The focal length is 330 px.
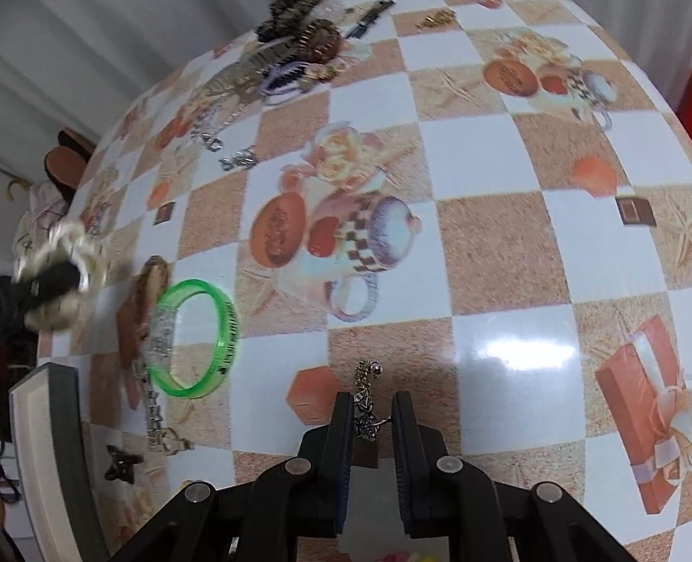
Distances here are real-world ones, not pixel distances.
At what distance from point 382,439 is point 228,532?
10.1cm

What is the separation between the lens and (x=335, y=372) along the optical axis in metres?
0.163

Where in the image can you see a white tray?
[41, 463]

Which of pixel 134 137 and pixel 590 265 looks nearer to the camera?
pixel 590 265

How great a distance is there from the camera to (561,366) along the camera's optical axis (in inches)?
4.98

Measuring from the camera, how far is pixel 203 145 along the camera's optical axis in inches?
10.92

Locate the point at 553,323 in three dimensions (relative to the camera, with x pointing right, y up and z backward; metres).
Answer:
(0.099, -0.018, -0.134)

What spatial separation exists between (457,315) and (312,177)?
12.9 cm

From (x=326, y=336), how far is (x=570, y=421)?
13.1 cm

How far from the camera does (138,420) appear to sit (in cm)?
20.1

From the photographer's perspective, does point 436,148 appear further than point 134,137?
No

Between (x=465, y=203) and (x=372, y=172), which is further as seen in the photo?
(x=372, y=172)

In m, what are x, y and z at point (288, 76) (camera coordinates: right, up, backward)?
(-0.056, 0.193, -0.262)

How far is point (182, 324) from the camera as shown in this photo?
0.691 ft

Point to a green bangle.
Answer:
(197, 341)

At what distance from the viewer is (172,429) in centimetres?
18.7

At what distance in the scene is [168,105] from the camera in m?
0.360

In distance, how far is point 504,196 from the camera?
0.164 metres

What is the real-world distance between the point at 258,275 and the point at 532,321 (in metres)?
0.157

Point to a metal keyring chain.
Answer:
(154, 420)
